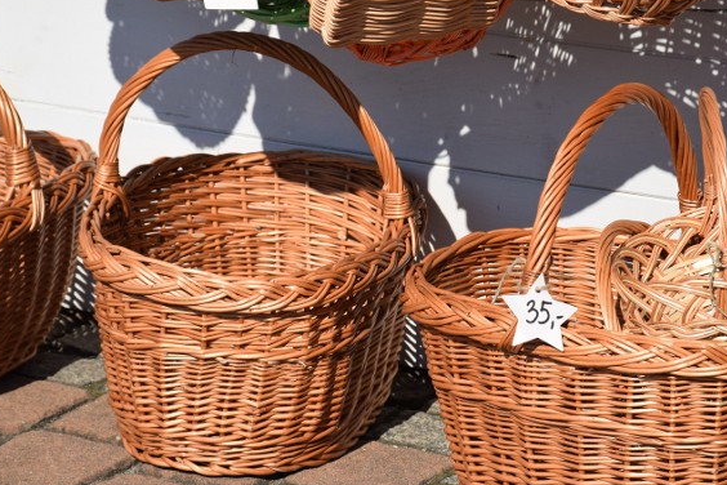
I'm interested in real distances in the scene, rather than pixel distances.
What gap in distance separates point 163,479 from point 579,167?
125cm

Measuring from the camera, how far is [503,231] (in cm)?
317

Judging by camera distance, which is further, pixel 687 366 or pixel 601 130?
pixel 601 130

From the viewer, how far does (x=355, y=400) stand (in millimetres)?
3125

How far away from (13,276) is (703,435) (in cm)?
173

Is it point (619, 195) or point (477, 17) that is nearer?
point (477, 17)

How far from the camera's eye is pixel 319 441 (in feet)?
10.1

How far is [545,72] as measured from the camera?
10.9 feet

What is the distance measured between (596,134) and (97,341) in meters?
1.51

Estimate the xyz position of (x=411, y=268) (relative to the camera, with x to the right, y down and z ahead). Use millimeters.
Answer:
(101, 55, 2847)

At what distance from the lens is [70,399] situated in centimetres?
344

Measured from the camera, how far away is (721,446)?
2553 millimetres

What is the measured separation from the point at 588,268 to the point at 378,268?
1.85ft

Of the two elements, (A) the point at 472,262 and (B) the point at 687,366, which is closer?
(B) the point at 687,366

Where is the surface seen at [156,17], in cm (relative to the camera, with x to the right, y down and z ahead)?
(-57, -62, 381)

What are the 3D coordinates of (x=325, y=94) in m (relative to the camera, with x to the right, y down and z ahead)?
(-0.10, -0.39, 3.64)

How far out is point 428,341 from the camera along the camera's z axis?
279cm

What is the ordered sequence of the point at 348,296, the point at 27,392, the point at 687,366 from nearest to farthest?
the point at 687,366 < the point at 348,296 < the point at 27,392

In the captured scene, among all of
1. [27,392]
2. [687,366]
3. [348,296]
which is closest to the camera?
[687,366]

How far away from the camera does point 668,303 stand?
2610 millimetres

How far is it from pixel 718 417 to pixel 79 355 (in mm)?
1871

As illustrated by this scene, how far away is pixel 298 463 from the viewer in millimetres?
3080

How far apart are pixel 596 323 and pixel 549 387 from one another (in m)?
0.69
